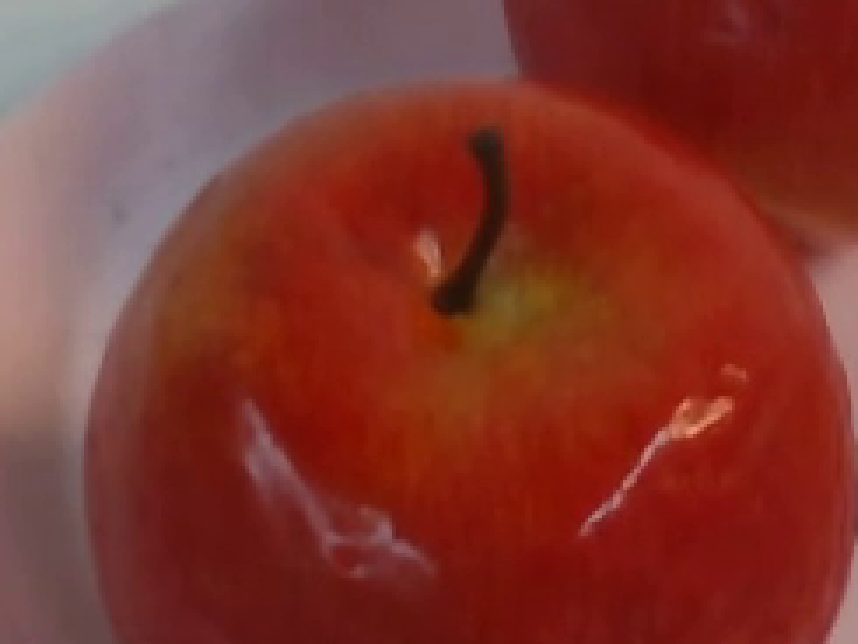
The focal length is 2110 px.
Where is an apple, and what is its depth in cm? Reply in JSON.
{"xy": [471, 456], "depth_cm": 18.8}
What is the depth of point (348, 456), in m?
0.189
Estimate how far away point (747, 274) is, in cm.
20.3
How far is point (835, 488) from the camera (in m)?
0.206
